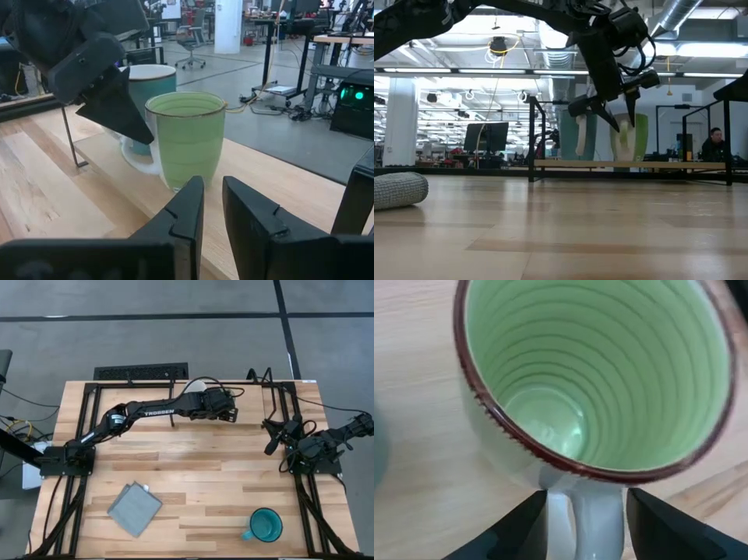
Question: The light green mug at <594, 363> — how far ahead of the fingertips along the approach axis (meters)?
Answer: 0.057

Question: How big is the sideways gap from the hand to the light green mug at <594, 363>, and which way (meters)? Use signs: + is right.
Answer: 0.007

Question: Find how much the light green mug at <594, 363> is above or below the end effector axis, per the wrist camera. [meters] Use signs: + is up.
Answer: 0.045

